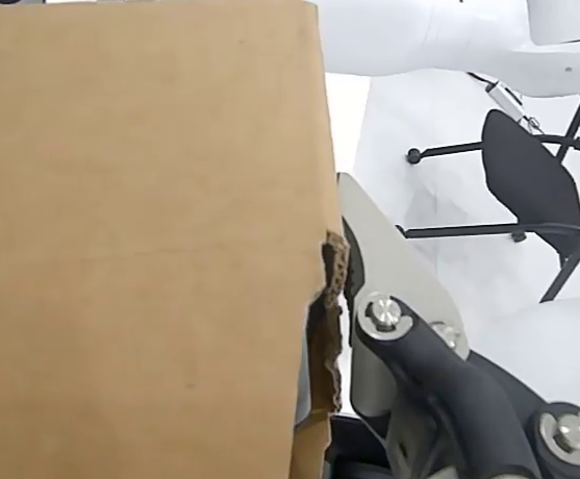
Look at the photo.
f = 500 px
- more distant: point (x=434, y=151) or the carton at (x=96, y=268): Point (x=434, y=151)
- depth of point (x=209, y=152): 8.6 cm
- camera depth of point (x=30, y=444): 6.2 cm
- point (x=74, y=242) camera depth: 7.6 cm
- camera depth of point (x=307, y=141): 8.8 cm
- sensor-to-point (x=547, y=423) distance: 7.6 cm
